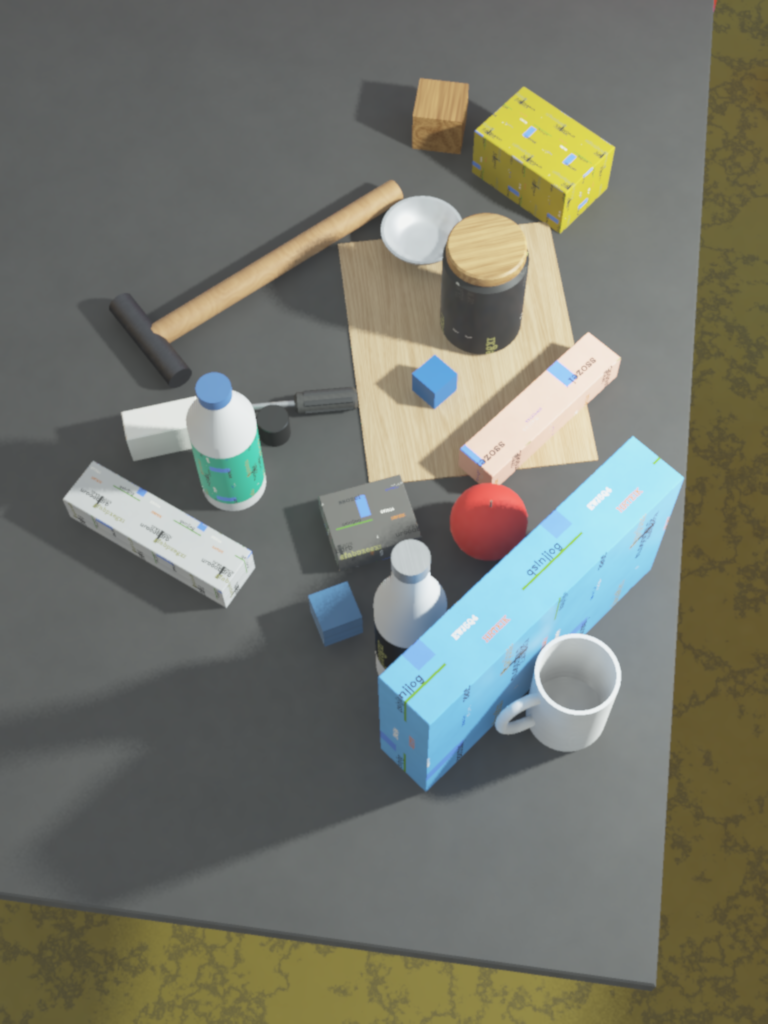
Prompt: Range to the bottle seen at column 405, row 603? (Unit: cm)
Response: 120 centimetres

Prompt: How far from the camera would you say the box seen at column 368, row 521 is? (Unit: cm)
Response: 140 centimetres

Prompt: Camera distance of the cube seen at column 336, row 613? (Unit: cm)
Response: 135 centimetres

Prompt: Give me the direct distance from the surface at column 386, row 742 to the cube seen at column 336, row 613. (Unit: cm)
Response: 13 centimetres

Prompt: How far off is the surface at column 373, row 648 from whoever took this picture? (Unit: cm)
Response: 137 centimetres

Prompt: Camera distance of the surface at column 377, row 557? (Unit: cm)
Response: 140 centimetres

Prompt: Measured from the camera, is the surface at column 696, row 615 farther than the surface at column 470, row 270? Reply YES or NO.
Response: YES

Prompt: Compare the depth of the surface at column 223, row 289 and the surface at column 386, row 742; which is closer to the camera?
Response: the surface at column 386, row 742

